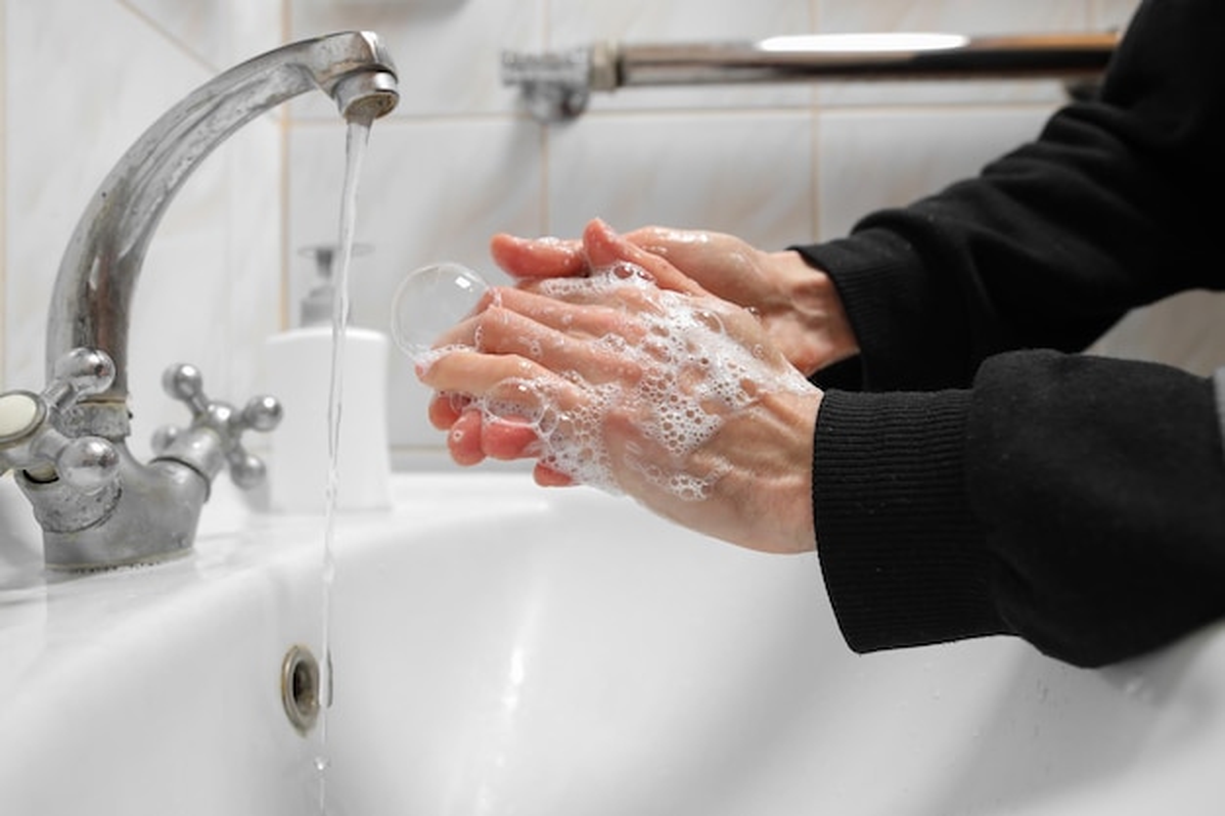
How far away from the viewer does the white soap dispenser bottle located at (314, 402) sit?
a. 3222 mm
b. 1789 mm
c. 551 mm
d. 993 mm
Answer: d. 993 mm
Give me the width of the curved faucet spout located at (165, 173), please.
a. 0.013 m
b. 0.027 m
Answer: b. 0.027 m
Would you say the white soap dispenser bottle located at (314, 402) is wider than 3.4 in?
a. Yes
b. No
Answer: b. No
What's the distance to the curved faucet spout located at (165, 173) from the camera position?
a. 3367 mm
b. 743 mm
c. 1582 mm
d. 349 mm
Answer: b. 743 mm
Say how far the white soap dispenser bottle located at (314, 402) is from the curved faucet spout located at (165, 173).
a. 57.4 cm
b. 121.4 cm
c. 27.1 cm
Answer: c. 27.1 cm
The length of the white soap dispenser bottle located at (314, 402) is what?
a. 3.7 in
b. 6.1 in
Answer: b. 6.1 in
